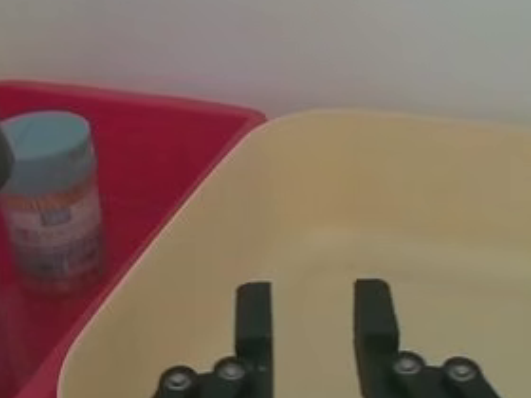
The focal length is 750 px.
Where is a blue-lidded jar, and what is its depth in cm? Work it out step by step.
Position in the image: (50, 196)
Edge pixels: (40, 112), (58, 293)
Size in pixels = √((58 - 40)² + (293 - 112)²) = 182 px
Real size ≈ 8.9 cm
Distance = focal length · real size / size in pixels = 750 · 8.9 / 182 = 36.7 cm
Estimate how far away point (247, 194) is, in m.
0.363
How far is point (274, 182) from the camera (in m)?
0.387
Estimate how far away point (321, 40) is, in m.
0.425
